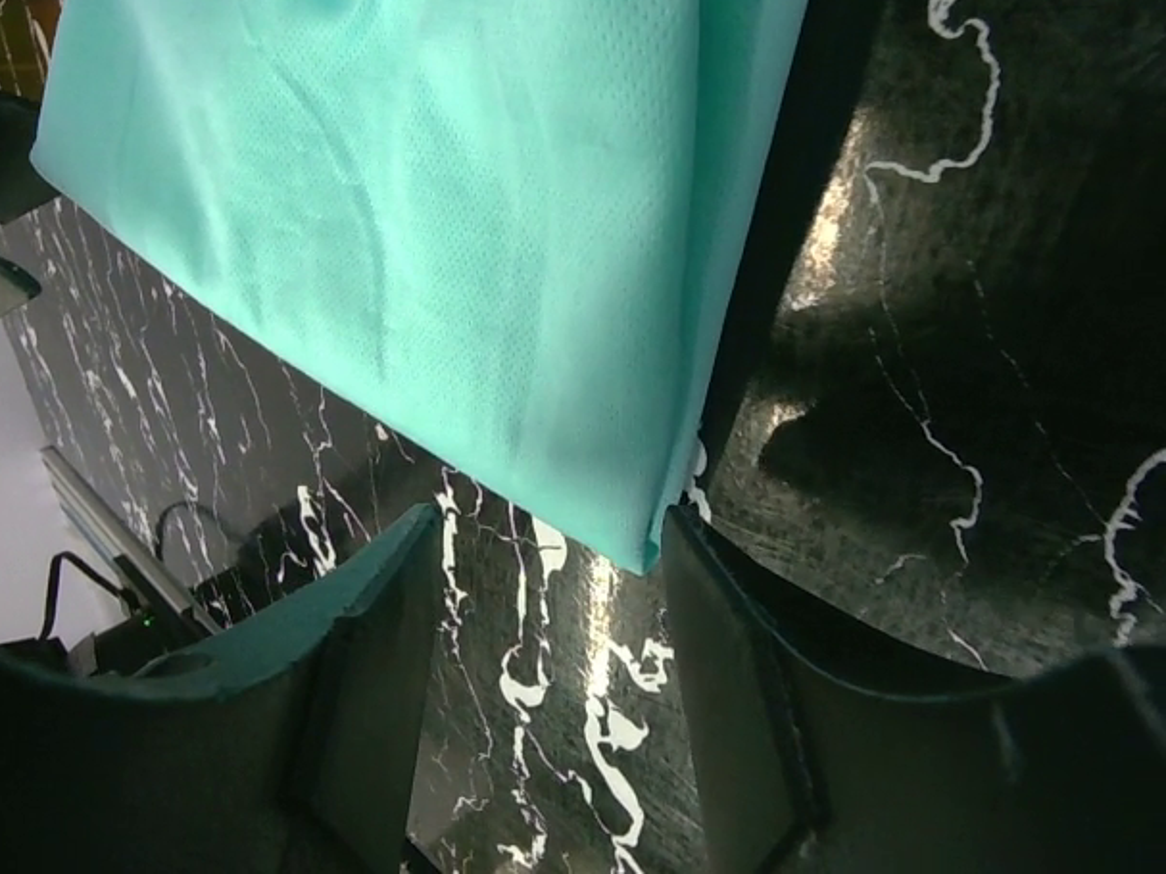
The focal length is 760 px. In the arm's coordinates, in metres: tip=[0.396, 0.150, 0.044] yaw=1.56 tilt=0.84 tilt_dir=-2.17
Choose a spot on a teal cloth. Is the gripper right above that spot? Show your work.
Teal cloth: at (460, 177)
Going straight down, the gripper lands at: (593, 493)
Offset right in the image ≈ -0.033 m
Offset up in the image ≈ 0.062 m
Image right, in the arm's axes = (cos(yaw), sin(yaw)) = (cos(1.56), sin(1.56)) = (0.011, 1.000)
Image up, in the arm's axes = (-sin(yaw), cos(yaw)) = (-1.000, 0.011)
Move = offset right × image right + offset up × image up = -0.033 × (0.011, 1.000) + 0.062 × (-1.000, 0.011) = (-0.062, -0.032) m
New position = tip + move = (0.396, 0.150) + (-0.062, -0.032) = (0.334, 0.118) m
Length of the move = √((-0.062)² + (-0.032)²) = 0.070 m
Lined up (within 0.02 m)? 0.070 ≥ 0.02, so no
